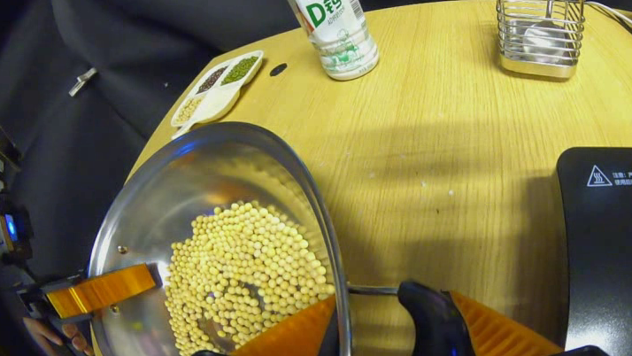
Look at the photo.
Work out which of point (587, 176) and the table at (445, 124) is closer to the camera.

point (587, 176)

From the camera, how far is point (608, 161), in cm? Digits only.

7.9

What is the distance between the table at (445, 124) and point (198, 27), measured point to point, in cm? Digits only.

63.0

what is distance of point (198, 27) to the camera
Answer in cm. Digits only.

54.2

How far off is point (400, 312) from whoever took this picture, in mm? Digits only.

143

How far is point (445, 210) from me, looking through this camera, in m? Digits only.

0.161

